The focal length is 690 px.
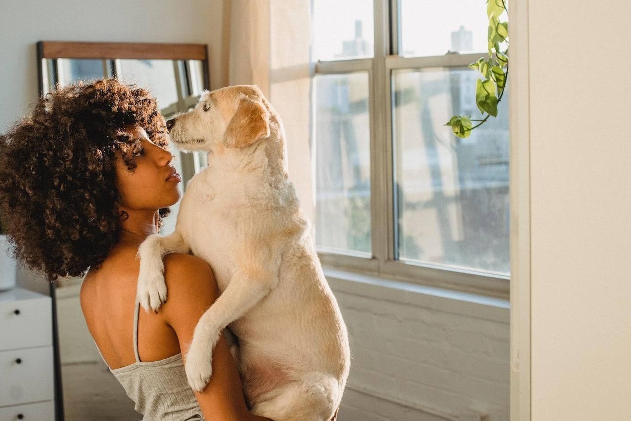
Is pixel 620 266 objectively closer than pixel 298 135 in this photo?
Yes

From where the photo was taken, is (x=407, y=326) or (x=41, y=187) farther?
(x=407, y=326)

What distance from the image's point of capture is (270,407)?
115 centimetres

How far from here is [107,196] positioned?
1.20m

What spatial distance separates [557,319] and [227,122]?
728 millimetres

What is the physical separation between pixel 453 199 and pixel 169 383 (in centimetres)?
177

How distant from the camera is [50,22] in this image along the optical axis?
312cm

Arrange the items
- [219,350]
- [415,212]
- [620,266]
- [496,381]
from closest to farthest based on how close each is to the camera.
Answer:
1. [620,266]
2. [219,350]
3. [496,381]
4. [415,212]

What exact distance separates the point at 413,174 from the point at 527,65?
211 cm

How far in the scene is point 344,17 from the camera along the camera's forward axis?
3140 millimetres

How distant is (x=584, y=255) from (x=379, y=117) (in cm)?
227

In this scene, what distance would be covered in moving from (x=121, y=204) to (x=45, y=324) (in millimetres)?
1789

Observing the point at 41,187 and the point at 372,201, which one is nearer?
the point at 41,187

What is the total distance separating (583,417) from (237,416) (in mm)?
545

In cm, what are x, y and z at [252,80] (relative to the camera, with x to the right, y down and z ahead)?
(-28, -58, 307)

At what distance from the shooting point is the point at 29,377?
2.76 metres

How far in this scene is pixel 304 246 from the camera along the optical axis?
1.23m

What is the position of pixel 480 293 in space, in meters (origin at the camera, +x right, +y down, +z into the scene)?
(0.61, 0.31, 2.56)

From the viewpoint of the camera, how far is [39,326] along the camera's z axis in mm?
2789

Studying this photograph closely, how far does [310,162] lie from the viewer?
9.78ft

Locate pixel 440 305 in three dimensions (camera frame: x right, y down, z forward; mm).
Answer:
(464, 352, 2564)

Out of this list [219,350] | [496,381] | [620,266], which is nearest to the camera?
[620,266]

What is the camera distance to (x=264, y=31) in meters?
3.04
